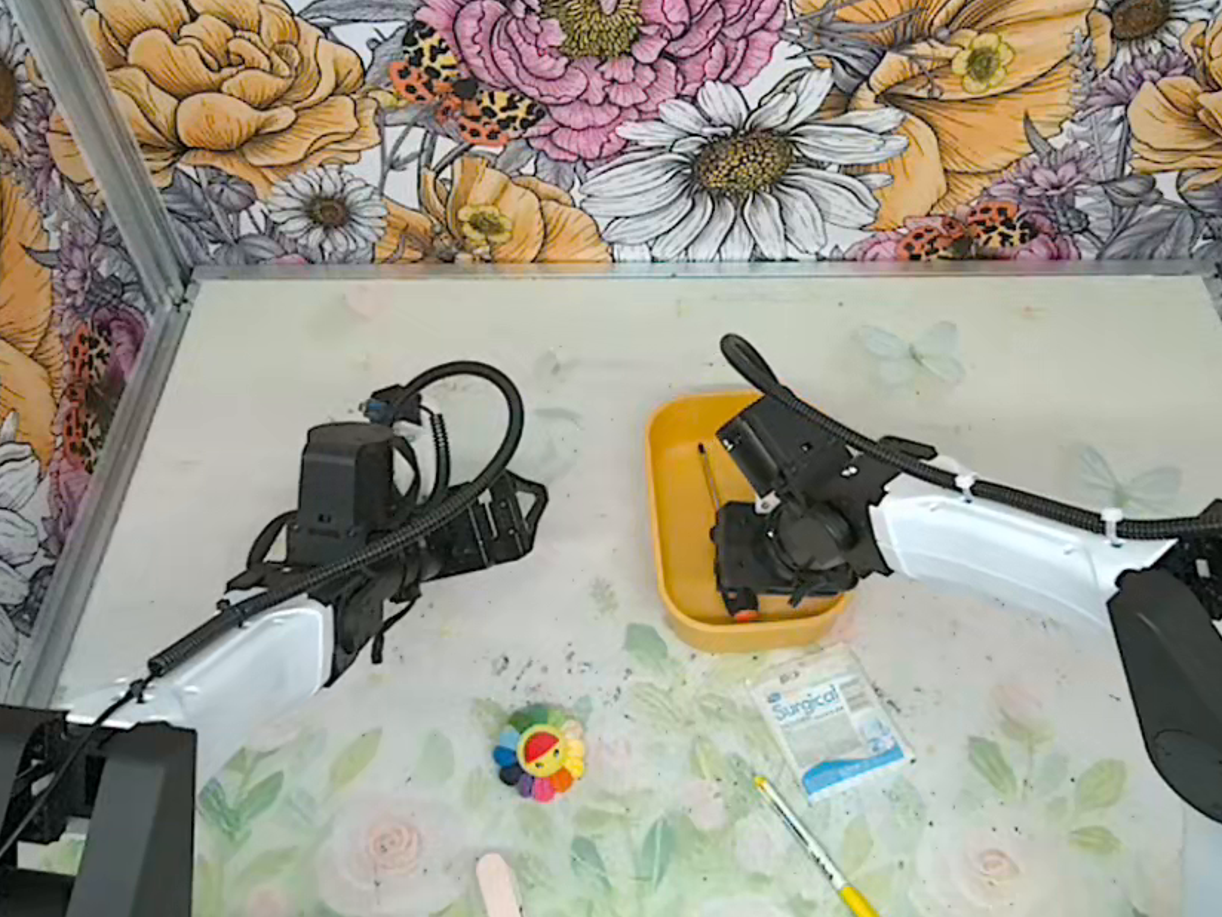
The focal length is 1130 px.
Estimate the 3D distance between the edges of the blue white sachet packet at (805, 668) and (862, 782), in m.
0.10
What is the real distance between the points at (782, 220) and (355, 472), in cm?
66.4
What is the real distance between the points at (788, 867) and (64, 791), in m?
0.53
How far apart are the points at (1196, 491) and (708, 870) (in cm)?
58.0
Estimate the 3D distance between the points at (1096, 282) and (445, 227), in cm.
73.1
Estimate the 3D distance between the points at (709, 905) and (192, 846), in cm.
45.9
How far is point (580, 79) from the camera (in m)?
1.09
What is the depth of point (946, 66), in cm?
108.5
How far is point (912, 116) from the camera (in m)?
1.13
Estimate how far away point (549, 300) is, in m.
1.23
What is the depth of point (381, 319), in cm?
121.2
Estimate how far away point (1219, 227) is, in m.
1.25
